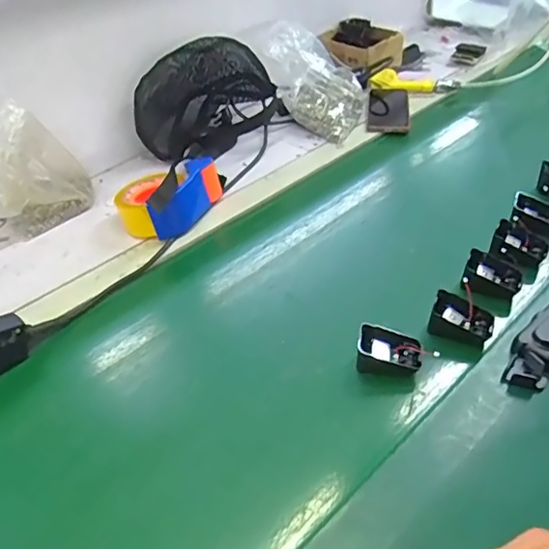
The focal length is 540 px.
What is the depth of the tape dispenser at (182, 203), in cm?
79.5
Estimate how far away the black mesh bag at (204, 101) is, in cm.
93.7
